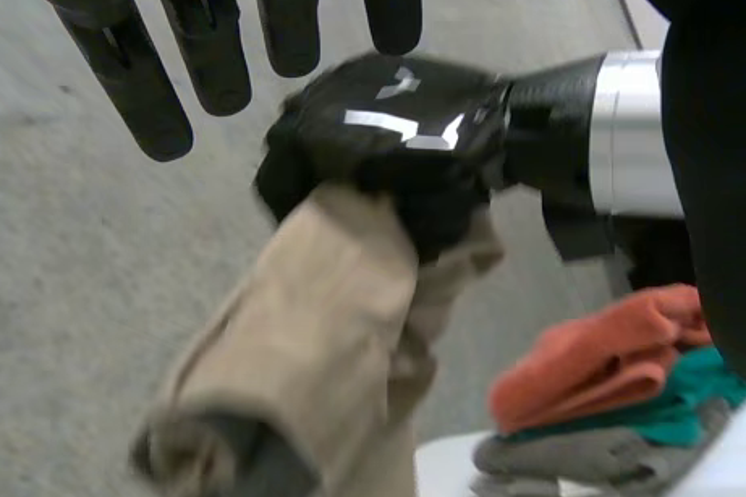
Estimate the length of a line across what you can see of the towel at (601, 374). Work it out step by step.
Actual size: about 8.6 cm
Endpoints: (583, 319), (613, 408)
Size in pixels = sqrt((613 - 583)^2 + (408 - 319)^2) = 94 px
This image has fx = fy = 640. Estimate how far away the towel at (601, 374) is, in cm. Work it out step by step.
Distance from the camera = focal length * actual size / size in pixels = 640 * 8.6 / 94 = 58.6 cm
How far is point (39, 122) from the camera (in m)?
0.66
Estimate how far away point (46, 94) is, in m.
0.67
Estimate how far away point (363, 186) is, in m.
0.28
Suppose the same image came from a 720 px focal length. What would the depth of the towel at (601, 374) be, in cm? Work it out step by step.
Distance from the camera = focal length * actual size / size in pixels = 720 * 8.6 / 94 = 65.9 cm
